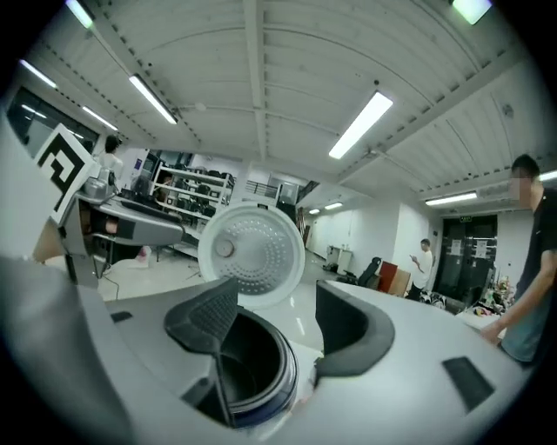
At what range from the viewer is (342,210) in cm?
457.9

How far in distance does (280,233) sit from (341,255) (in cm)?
377.8

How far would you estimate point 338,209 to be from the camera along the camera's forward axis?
4.842 metres

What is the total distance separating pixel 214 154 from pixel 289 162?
1.967 meters

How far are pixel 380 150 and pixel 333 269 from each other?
3282 millimetres

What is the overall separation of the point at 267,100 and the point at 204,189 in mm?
2164

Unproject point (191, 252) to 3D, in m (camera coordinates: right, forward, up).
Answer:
(-1.840, 2.411, -0.730)

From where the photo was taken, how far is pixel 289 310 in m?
1.729

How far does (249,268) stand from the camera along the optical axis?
1.033 ft

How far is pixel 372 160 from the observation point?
185.6 centimetres

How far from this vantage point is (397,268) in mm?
1967

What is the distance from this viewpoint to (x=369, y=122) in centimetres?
101.8

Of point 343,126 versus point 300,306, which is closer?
point 343,126

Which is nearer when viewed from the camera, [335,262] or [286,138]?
[286,138]

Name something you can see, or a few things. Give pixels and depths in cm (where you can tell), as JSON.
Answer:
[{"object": "pot", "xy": [247, 373]}, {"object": "lid", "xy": [253, 253], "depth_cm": 32.0}]

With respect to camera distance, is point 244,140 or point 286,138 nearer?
point 286,138

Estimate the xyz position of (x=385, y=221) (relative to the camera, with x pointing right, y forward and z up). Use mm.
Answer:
(2532, 2599, -80)

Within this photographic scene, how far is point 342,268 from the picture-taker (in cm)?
339.6
